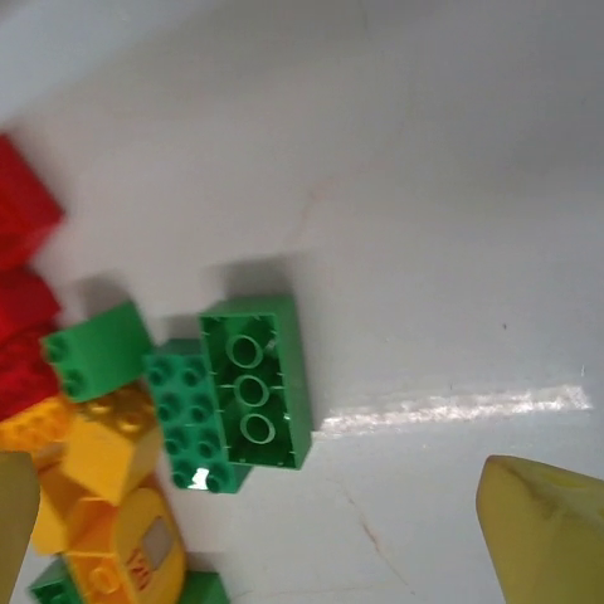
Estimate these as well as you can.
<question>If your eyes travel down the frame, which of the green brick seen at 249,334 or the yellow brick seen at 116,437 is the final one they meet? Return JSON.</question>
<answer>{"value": "the yellow brick"}</answer>
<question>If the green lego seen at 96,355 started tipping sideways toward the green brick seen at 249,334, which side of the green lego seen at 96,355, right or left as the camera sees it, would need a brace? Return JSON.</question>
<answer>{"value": "right"}</answer>
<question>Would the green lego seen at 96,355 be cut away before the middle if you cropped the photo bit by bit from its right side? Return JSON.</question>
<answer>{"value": "no"}</answer>
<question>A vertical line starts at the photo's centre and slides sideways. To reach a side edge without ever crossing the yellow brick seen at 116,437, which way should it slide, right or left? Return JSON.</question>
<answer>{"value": "right"}</answer>
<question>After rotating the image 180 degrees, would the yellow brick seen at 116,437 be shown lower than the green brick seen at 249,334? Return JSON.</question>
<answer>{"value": "no"}</answer>
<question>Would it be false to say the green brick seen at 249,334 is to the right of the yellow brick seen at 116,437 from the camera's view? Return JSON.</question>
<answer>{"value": "no"}</answer>
